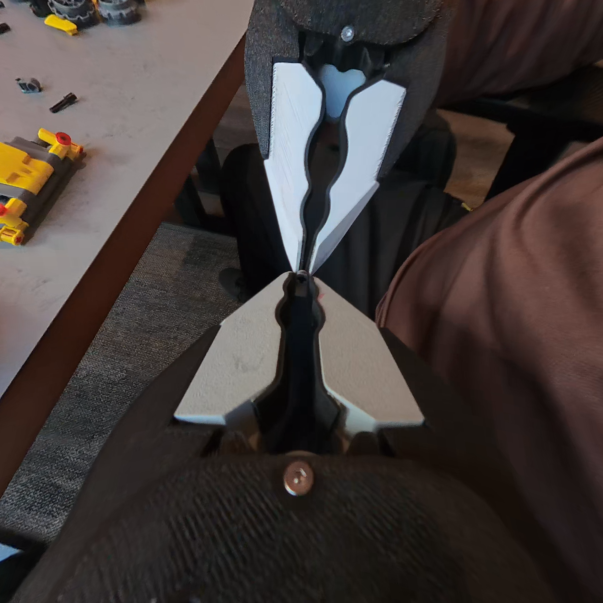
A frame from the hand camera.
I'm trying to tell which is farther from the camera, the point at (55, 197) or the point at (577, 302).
Farther: the point at (55, 197)

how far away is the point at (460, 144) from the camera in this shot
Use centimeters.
125.0 centimeters or so.

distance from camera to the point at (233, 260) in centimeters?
Approximately 94.5 centimeters.

